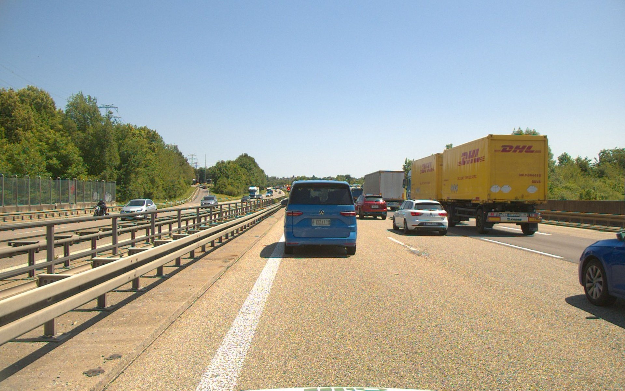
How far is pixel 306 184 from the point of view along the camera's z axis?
1293 centimetres

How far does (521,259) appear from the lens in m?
13.0

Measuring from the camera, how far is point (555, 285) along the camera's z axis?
9178 millimetres

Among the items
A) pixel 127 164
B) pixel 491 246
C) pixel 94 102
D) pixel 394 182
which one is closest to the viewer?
pixel 491 246

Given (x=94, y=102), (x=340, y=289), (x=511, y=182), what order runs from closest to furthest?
(x=340, y=289) < (x=511, y=182) < (x=94, y=102)

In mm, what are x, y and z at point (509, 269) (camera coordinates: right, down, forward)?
(4039, 1557, 11082)

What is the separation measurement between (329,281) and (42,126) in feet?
241

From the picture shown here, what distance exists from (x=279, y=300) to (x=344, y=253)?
6.12 m

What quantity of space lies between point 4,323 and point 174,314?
266 centimetres

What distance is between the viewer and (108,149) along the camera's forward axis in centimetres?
6802

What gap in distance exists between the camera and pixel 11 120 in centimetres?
6760

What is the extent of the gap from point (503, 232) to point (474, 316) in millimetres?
17178

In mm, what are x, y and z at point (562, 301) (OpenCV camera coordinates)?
(3617, 1533, 7750)

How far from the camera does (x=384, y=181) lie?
175 feet

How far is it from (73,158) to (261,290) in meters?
58.8

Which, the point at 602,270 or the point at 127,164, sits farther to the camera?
the point at 127,164

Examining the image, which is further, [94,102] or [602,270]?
[94,102]

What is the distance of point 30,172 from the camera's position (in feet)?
171

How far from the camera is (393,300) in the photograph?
25.2 feet

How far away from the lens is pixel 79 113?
6636 centimetres

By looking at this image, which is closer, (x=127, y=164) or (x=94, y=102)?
(x=94, y=102)

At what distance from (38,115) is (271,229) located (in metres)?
67.0

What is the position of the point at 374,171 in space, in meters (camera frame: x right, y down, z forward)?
(6.24, -2.12, 57.28)
